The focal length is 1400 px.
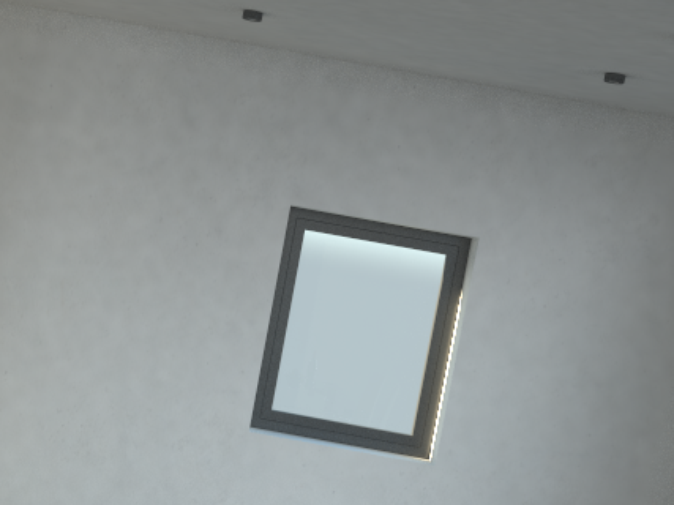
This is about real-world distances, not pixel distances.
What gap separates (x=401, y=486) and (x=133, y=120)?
2160 mm

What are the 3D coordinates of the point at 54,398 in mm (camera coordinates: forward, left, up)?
(6577, 1348, -696)

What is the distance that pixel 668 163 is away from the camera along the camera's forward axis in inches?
269

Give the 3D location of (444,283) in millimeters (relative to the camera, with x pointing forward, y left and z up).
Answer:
(6940, -514, -154)

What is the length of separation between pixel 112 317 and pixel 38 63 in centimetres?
125

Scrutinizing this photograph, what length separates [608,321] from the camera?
6806 mm

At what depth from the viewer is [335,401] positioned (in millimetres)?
6910

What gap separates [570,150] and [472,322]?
919mm

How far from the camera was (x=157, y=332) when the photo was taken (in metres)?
6.62

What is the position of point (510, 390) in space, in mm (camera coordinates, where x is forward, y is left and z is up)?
(6767, -815, -659)

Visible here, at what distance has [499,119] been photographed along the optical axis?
6.76m

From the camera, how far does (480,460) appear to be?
6753 millimetres

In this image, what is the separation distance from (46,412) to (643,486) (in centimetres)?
286

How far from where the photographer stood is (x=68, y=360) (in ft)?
21.6

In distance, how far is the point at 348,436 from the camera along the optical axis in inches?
272

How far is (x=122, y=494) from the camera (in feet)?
21.7

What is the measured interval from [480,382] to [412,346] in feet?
1.30

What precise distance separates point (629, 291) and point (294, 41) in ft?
6.47
